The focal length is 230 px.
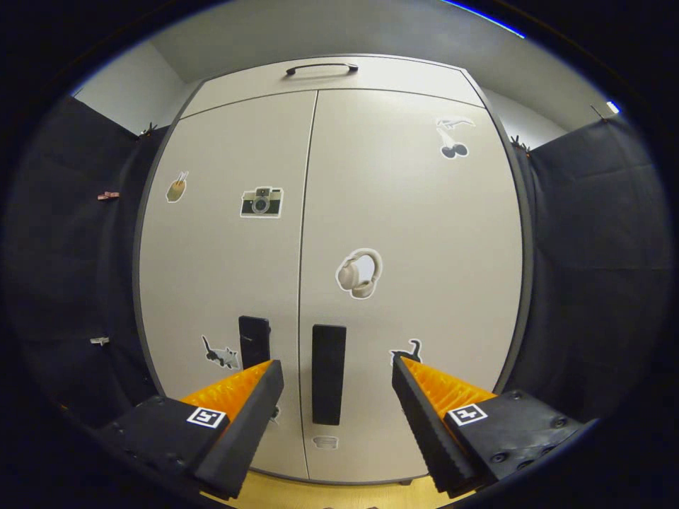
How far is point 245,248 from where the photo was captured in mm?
216

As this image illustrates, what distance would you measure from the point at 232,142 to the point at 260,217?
12.6 centimetres

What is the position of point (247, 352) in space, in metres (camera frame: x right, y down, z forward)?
(-0.094, 0.113, 0.197)

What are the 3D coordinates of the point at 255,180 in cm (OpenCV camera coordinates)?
(-8.9, -9.0, 21.9)

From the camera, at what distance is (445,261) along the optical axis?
0.665 feet

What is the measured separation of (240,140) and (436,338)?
336mm

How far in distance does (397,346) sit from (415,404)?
0.12 meters

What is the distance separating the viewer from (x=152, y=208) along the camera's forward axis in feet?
0.76

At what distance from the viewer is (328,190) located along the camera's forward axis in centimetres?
21.3

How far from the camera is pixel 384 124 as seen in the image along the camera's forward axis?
0.21m

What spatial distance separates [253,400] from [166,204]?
0.932 feet

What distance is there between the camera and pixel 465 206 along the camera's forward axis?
20.4cm

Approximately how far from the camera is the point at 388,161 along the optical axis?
0.21 metres

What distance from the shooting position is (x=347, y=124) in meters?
0.22

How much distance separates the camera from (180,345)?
0.715 feet

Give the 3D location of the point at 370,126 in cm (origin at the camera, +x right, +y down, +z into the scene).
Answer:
(3.5, -16.1, 21.4)

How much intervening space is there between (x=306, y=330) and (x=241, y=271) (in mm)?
94

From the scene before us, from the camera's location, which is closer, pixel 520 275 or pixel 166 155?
pixel 520 275

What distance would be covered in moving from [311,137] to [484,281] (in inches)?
9.97
